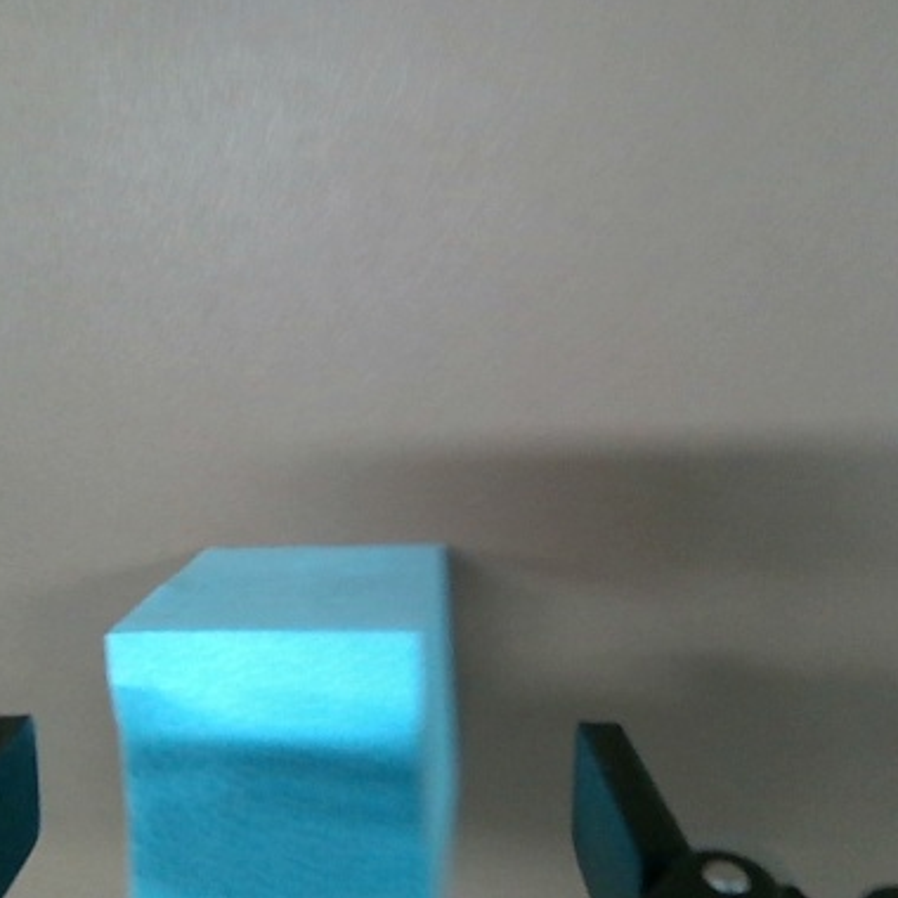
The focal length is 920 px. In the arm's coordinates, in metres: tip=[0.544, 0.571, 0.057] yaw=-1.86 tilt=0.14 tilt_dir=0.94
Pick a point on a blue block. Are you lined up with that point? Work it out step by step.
Blue block: at (282, 679)
Spot straight below the gripper: (319, 731)
Offset right in the picture ≈ -0.006 m
Offset up in the picture ≈ 0.011 m
Picture right, in the arm's axes = (cos(yaw), sin(yaw)) = (cos(-1.86), sin(-1.86)) = (-0.285, -0.958)
Picture up, in the arm's axes = (-sin(yaw), cos(yaw)) = (0.958, -0.285)
Move = offset right × picture right + offset up × picture up = -0.006 × (-0.285, -0.958) + 0.011 × (0.958, -0.285) = (0.012, 0.003) m
Goal = tip + move = (0.544, 0.571) + (0.012, 0.003) = (0.556, 0.574) m
Length of the move = √(0.012² + 0.003²) = 0.012 m
Lined up (within 0.02 m)? 0.012 < 0.02, so yes
